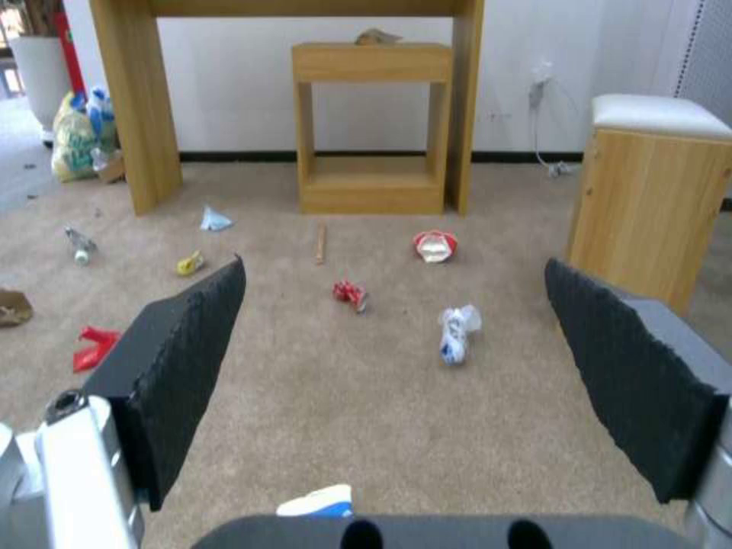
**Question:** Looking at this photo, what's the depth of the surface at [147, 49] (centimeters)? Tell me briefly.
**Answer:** Close to 153.9cm.

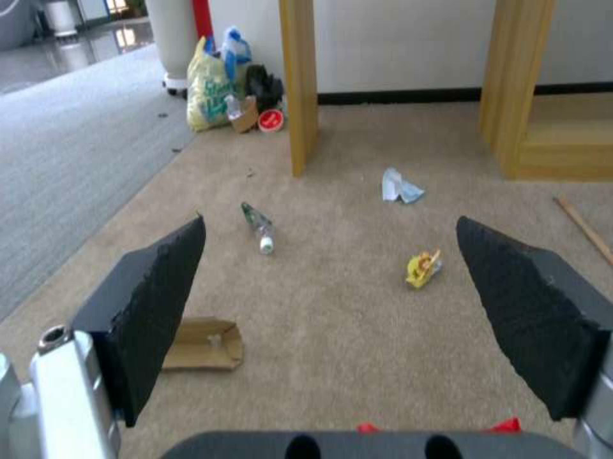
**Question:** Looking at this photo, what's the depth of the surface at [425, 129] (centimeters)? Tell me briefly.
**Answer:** Close to 126.1cm.

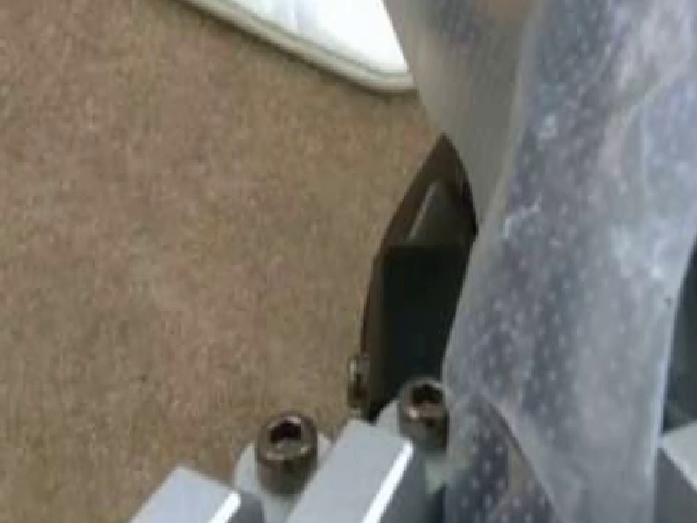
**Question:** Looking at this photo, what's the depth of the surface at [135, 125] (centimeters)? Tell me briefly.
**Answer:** Close to 43.8cm.

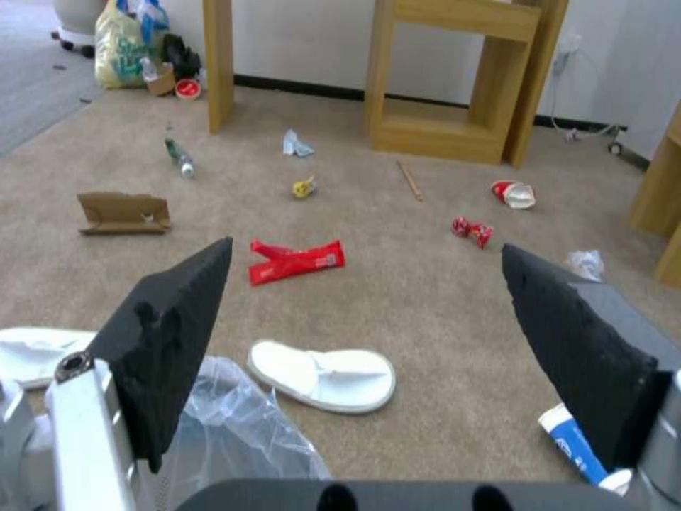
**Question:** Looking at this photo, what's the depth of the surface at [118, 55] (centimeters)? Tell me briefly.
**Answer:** Close to 160.1cm.

